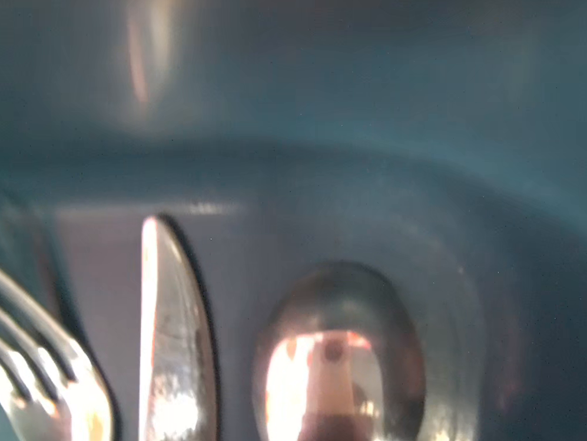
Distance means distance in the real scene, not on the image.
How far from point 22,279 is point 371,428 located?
78 mm

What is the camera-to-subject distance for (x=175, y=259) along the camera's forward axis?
0.266 feet

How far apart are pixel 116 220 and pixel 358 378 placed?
5.8 cm

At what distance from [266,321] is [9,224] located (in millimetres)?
54

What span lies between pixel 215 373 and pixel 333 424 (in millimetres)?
28

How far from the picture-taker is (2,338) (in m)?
0.086

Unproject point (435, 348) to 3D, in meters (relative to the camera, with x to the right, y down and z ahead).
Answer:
(0.032, 0.027, 0.082)

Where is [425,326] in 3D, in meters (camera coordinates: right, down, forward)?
(0.029, 0.022, 0.082)

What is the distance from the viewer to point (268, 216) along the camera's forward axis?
0.274 ft

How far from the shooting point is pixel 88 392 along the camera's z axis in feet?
0.280

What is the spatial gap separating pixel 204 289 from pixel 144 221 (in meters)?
0.017

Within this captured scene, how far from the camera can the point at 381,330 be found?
0.080 m

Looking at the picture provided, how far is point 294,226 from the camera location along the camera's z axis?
8.3 cm

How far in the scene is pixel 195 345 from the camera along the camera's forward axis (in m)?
0.082

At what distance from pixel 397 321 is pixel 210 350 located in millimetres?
40

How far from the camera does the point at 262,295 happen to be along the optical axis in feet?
0.275

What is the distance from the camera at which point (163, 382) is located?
82 millimetres

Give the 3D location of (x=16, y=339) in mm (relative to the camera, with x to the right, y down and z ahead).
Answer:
(-56, 24, 86)
